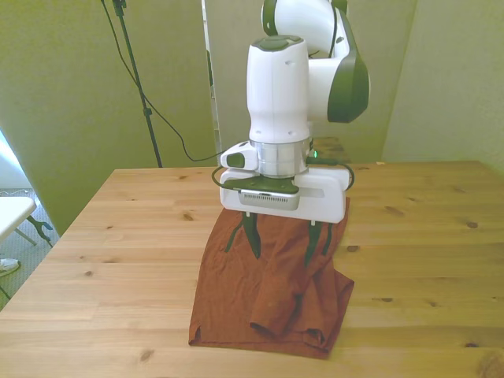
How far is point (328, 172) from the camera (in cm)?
43.9
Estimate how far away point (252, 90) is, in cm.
40.7
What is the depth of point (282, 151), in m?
0.422
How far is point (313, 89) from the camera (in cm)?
45.9
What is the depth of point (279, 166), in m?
0.431
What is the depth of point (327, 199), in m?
0.450
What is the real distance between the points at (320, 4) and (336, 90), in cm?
23.0
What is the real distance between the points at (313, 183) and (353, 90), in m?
0.145
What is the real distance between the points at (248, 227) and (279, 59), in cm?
27.0
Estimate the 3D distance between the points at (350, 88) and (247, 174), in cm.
19.1
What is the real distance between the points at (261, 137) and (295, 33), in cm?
30.1
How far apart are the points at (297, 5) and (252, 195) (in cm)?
36.9
